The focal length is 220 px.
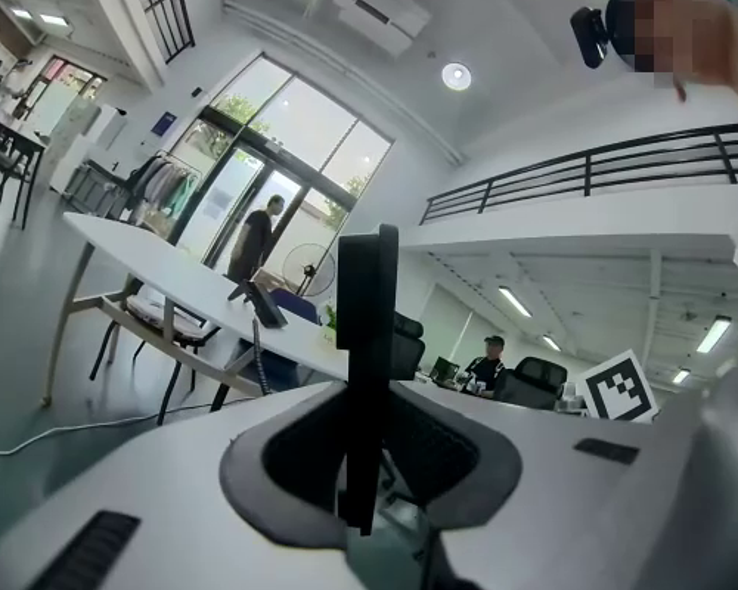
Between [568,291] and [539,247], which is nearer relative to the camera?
[539,247]

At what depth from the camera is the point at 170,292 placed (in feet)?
1.49

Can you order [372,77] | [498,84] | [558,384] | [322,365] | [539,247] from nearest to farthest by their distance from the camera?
[322,365] < [558,384] < [539,247] < [498,84] < [372,77]

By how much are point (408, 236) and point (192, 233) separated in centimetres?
391.4

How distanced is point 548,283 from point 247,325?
3.95 meters

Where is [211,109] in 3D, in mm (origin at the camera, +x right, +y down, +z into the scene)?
(-2904, -3323, 2742)

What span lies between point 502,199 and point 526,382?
266.8 cm

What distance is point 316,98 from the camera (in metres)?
3.52

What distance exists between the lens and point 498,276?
3662 millimetres

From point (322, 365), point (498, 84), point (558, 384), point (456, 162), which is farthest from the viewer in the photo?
point (456, 162)

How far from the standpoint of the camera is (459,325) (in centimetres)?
514.6

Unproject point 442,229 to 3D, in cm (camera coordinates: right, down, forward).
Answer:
(116.0, -102.7, 332.6)

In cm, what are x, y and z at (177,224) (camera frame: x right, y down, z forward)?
(-328.0, -113.1, 299.4)

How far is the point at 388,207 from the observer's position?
4.12m

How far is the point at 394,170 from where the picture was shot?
406.1 centimetres

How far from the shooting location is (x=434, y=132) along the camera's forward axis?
12.030 ft

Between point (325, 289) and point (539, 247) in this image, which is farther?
point (325, 289)

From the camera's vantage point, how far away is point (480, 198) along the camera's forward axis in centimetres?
310.3

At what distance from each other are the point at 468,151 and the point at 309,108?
11.183ft

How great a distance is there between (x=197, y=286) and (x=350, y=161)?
425.8cm

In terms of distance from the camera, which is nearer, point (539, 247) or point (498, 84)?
point (539, 247)

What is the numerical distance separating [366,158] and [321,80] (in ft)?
6.54

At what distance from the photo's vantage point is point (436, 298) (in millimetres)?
4787
